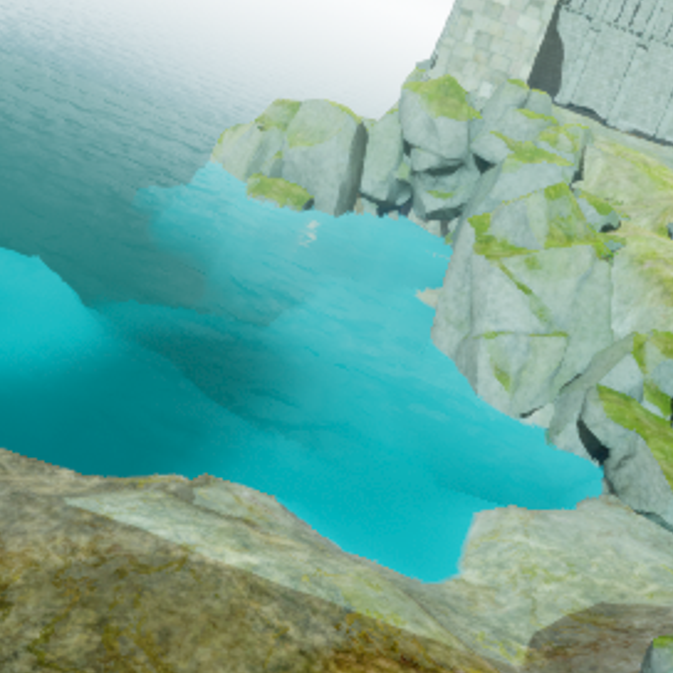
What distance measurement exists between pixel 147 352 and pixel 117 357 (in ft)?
6.12

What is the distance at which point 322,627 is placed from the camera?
417 inches

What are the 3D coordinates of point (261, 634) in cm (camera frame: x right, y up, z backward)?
(-92, -371, -1007)

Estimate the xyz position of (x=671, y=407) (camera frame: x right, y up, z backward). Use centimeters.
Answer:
(1122, -231, -2611)

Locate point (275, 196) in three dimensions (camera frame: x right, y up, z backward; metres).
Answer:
(-3.23, 7.72, -43.21)

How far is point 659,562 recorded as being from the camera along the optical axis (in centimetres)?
2012

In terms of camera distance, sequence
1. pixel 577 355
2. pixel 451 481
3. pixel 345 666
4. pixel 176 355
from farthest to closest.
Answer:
pixel 176 355 > pixel 577 355 > pixel 451 481 > pixel 345 666

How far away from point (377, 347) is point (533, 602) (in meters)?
16.0

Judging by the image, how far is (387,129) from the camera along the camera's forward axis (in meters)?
46.9

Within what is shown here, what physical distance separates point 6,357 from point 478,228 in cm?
1782

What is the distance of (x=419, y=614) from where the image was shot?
11856mm

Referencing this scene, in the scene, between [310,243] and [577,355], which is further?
[310,243]

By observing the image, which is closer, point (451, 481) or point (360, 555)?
point (360, 555)

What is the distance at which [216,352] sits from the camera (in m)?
32.2

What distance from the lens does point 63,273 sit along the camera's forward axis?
125ft

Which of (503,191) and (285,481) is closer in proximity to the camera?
(285,481)

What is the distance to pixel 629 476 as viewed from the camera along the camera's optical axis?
76.5ft

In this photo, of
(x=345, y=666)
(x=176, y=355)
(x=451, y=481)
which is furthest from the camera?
(x=176, y=355)

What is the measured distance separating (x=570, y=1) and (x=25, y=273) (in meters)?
48.3

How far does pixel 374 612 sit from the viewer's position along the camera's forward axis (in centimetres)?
1133

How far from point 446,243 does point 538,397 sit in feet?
65.1

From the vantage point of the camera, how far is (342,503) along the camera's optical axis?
23.0 m

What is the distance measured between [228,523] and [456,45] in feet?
130
